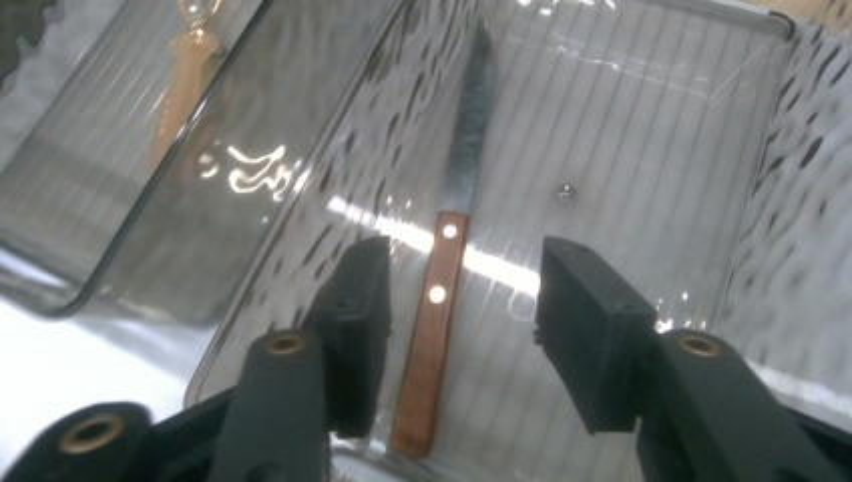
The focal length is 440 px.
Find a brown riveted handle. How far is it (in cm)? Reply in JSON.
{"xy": [414, 420], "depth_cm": 17.1}
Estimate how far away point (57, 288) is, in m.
0.21
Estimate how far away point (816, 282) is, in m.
0.13
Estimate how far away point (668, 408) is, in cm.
6.2
